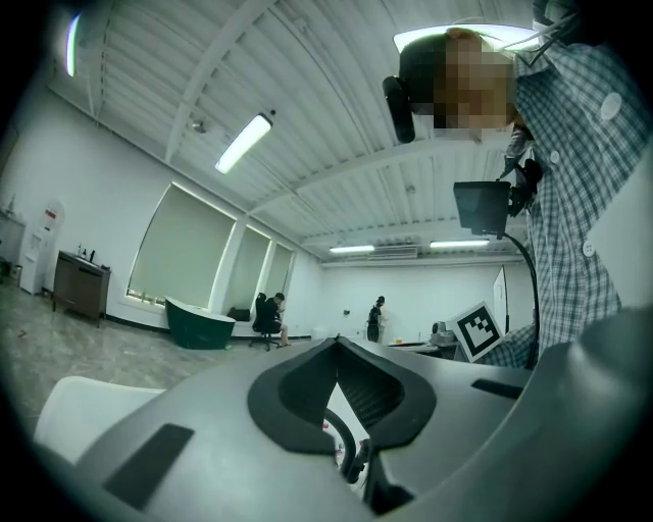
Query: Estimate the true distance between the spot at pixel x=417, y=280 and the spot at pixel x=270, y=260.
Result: 4.38 m.
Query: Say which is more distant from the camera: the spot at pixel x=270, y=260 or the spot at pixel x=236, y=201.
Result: The spot at pixel x=270, y=260.
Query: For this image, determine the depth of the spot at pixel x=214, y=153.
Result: 2.11 m.
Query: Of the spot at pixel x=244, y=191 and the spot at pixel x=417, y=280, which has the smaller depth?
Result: The spot at pixel x=244, y=191.
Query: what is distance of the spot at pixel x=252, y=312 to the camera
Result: 3.77 m.
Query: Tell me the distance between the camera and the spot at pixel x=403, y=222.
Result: 3.44 m.
